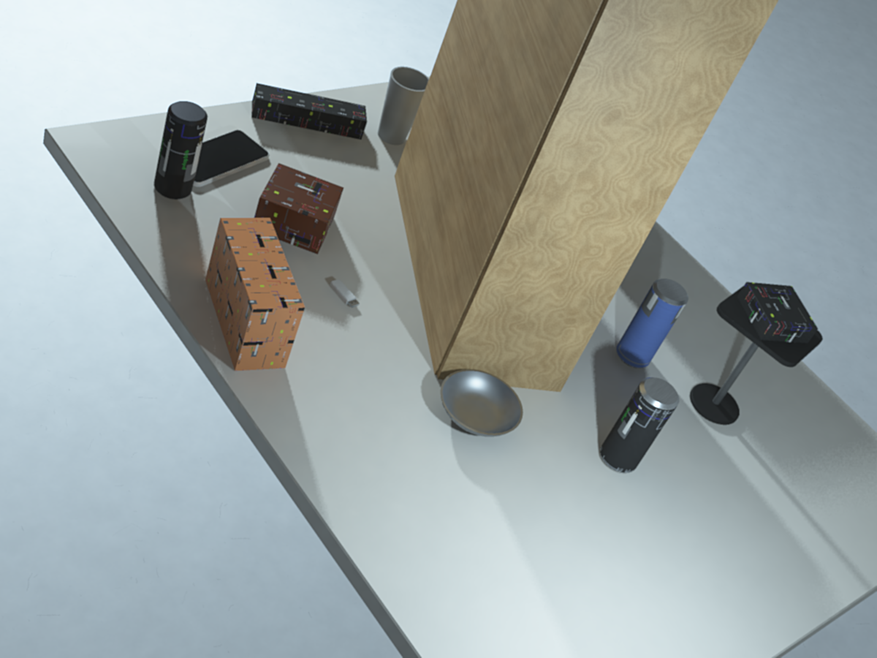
<question>Estimate, in the real 3D scene, the distance from the cup at column 401, row 104 to the can at column 639, row 425. Answer in metres.</question>
<answer>0.68</answer>
<question>What is the depth value of the can at column 639, row 425 in metres?</question>
<answer>1.47</answer>
<question>Camera-to-box at column 253, row 294 range in metres?</question>
<answer>1.40</answer>
<question>For the spot at pixel column 305, row 403 and the cup at column 401, row 104, whose distance to the camera is larger?</question>
<answer>cup at column 401, row 104</answer>
<question>Taking depth into account, what's the distance between the box at column 253, row 294 and the spot at pixel column 424, row 190 in metres?</question>
<answer>0.38</answer>
<question>distance from camera to the spot at pixel column 848, row 191 in metres?</question>
<answer>4.09</answer>
<question>How far is the spot at pixel column 424, row 190 from me, looking through this camera in metres?</question>
<answer>1.68</answer>
